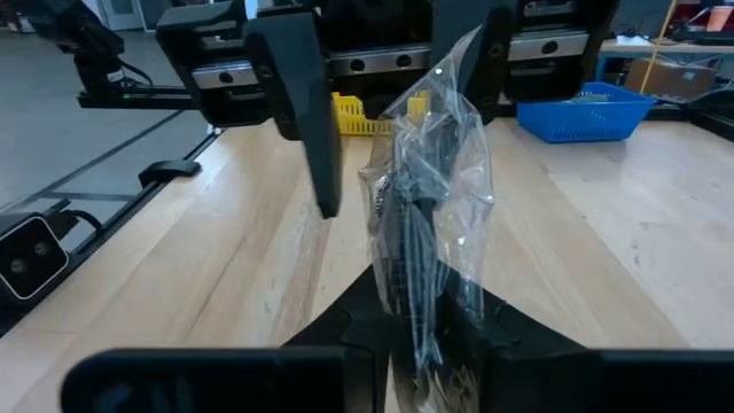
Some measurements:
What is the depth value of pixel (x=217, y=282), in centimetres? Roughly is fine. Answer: 27 cm
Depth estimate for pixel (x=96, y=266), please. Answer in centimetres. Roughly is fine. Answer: 28 cm
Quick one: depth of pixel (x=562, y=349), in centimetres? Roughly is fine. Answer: 6 cm
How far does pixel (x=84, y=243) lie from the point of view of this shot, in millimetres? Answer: 301 mm
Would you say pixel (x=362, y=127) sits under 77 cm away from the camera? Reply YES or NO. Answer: YES
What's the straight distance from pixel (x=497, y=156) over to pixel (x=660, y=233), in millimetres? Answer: 194 mm
